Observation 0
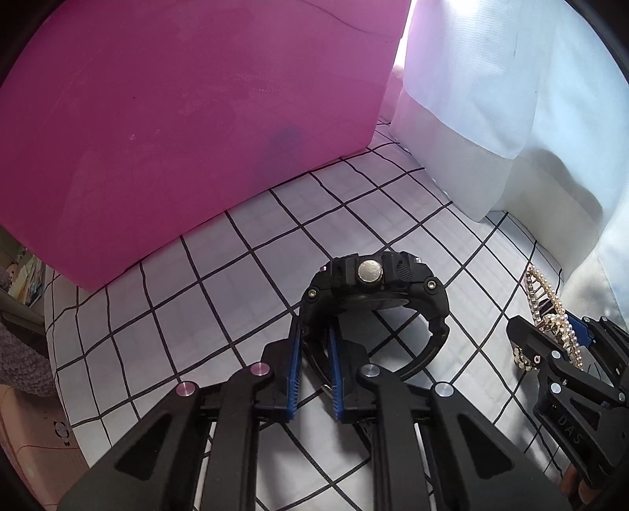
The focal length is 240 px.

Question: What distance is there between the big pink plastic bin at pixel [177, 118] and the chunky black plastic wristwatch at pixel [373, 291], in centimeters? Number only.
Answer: 12.5

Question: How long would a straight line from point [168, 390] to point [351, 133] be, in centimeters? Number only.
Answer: 23.1

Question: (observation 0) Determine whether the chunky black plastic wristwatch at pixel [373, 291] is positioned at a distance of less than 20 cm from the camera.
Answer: Yes

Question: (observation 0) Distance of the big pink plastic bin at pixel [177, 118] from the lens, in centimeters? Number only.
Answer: 8.8

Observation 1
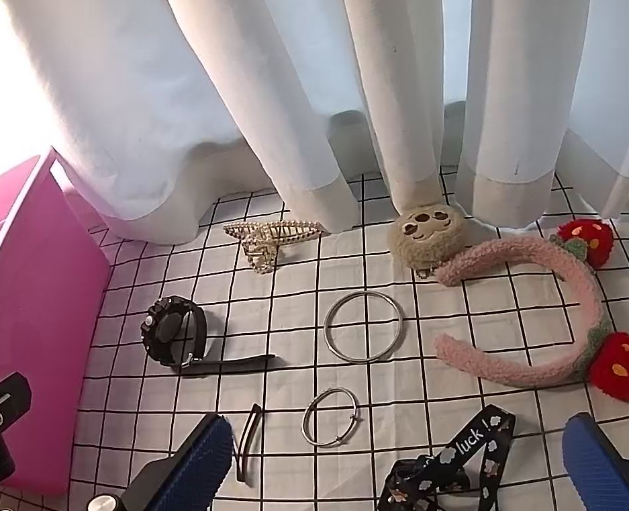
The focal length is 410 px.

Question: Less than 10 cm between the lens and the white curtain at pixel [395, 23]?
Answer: No

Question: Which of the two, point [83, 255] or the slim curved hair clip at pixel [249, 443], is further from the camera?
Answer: point [83, 255]

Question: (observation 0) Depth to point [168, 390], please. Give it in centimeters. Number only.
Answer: 10.2

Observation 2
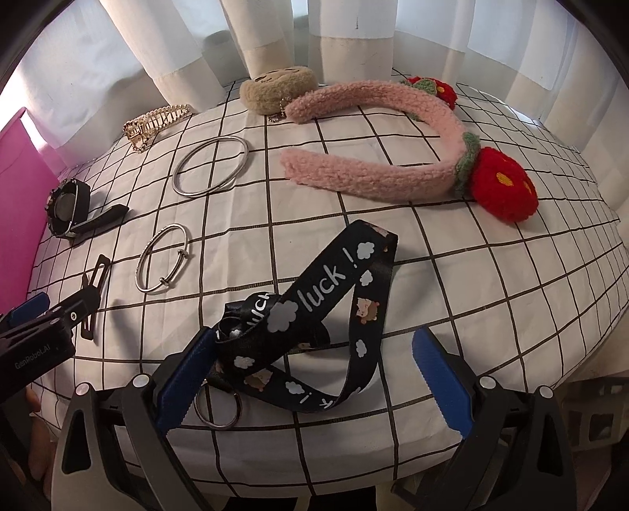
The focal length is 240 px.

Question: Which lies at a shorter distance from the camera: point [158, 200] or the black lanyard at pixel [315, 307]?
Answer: black lanyard at pixel [315, 307]

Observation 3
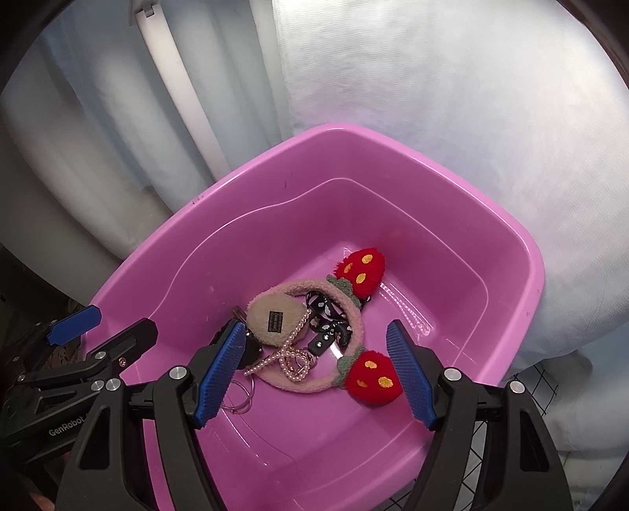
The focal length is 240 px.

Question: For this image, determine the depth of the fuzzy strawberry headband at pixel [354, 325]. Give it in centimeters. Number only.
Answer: 27.0

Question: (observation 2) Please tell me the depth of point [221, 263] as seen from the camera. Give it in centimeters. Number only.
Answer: 13.9

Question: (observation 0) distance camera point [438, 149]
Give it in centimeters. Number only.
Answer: 17.3

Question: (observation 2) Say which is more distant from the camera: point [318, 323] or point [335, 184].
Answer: point [335, 184]

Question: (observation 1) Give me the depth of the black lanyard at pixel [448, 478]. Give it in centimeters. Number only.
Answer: 24.4

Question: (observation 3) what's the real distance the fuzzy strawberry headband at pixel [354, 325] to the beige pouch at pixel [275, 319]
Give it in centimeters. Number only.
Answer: 9.2

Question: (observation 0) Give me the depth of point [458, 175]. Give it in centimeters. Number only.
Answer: 16.8

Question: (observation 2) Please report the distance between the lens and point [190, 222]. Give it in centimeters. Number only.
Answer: 15.3

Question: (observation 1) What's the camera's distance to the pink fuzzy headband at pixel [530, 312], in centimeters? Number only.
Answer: 33.6

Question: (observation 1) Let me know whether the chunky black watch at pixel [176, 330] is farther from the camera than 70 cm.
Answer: No

